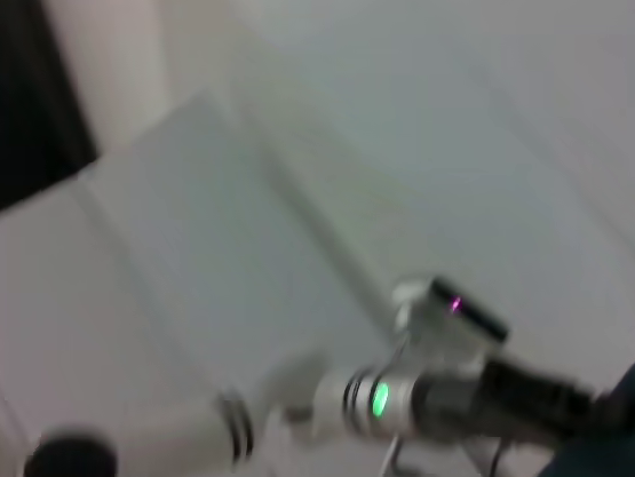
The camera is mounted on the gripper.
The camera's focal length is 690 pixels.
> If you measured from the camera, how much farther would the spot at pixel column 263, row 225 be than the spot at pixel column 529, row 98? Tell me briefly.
Estimated 74.7 cm.
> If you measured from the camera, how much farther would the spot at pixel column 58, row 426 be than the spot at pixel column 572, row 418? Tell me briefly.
Estimated 104.9 cm.
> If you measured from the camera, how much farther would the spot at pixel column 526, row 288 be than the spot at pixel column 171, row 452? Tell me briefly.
Estimated 38.5 cm.
